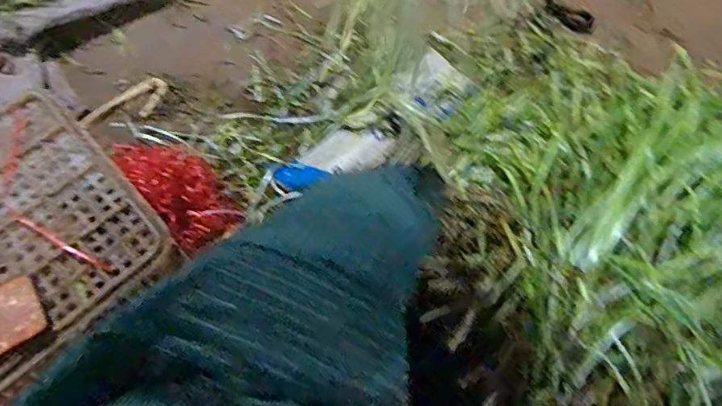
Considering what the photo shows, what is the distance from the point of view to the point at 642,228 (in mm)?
568

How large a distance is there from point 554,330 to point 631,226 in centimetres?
14.2

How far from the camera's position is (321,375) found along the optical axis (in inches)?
16.63

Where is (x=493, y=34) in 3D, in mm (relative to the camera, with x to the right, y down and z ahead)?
(299, -390, 1158)

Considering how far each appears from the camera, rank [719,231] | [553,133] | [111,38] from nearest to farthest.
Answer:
1. [719,231]
2. [553,133]
3. [111,38]

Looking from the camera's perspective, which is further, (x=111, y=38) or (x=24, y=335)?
(x=111, y=38)

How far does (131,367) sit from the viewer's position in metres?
0.377

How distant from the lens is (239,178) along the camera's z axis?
0.874 meters

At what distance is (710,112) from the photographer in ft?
2.298

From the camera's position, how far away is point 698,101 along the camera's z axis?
71.0 cm

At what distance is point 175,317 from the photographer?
397 millimetres

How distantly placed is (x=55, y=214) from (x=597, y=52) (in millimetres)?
1077

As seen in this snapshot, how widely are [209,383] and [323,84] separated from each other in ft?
2.284

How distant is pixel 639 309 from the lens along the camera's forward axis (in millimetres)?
542

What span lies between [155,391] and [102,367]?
4.5 centimetres

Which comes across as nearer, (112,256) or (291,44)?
(112,256)

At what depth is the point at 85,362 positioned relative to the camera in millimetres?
360

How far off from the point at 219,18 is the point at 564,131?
78.6cm

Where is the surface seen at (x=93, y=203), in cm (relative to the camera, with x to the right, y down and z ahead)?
(-33.1, 0.0, 58.2)

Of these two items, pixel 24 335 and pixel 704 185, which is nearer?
pixel 24 335

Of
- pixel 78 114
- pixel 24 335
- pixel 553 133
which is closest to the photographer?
pixel 24 335

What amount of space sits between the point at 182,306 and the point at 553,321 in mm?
373

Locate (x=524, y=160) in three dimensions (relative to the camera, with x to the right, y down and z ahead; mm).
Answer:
(206, -56, 657)
